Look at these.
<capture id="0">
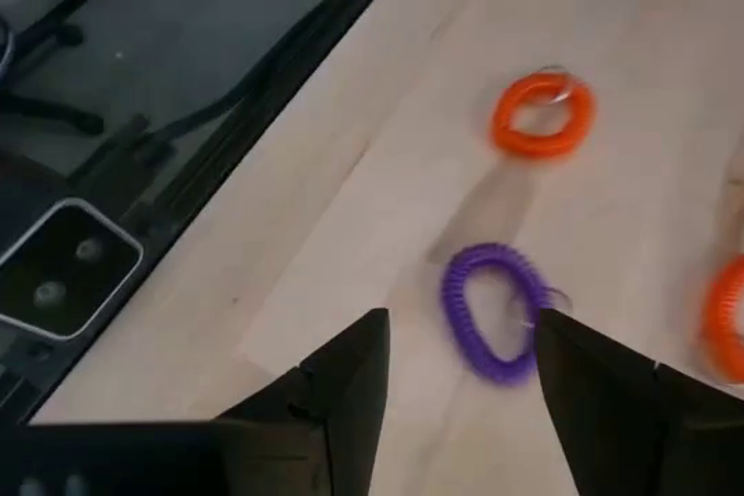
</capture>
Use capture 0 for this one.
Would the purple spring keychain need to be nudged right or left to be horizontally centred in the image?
left

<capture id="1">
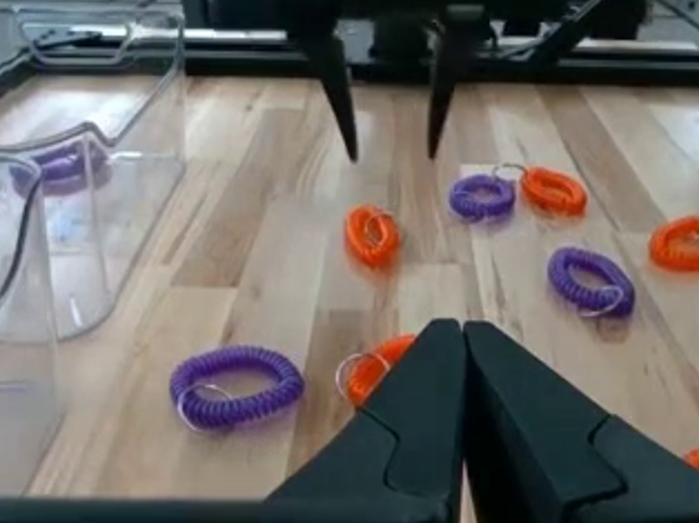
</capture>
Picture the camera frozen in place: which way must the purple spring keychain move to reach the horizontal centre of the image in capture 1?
left

